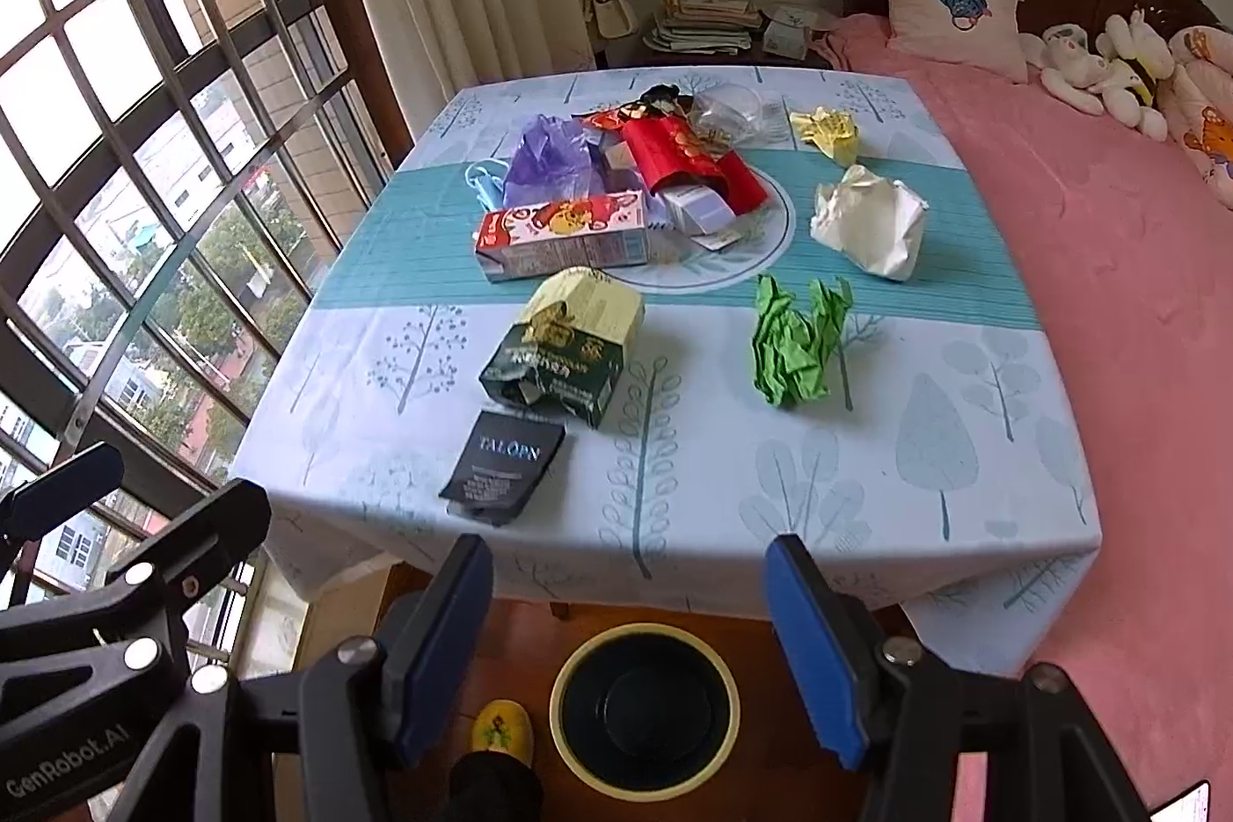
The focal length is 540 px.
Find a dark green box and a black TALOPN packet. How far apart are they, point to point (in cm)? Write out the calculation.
Dark green box: pixel (564, 346), depth: about 33.2 cm
Black TALOPN packet: pixel (507, 465), depth: about 32.4 cm
Offset across the image: about 8.1 cm
Depth offset = 33.2 - 32.4 = 0.8 cm
Distance = sqrt(offset across the image^2 + depth offset^2) = sqrt(8.1^2 + 0.8^2) = 8.1 cm
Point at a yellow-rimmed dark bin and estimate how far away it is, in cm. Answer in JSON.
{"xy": [645, 713], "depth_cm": 78.0}
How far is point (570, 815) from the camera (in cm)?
71.3
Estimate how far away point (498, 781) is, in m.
0.631
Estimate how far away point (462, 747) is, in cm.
79.6
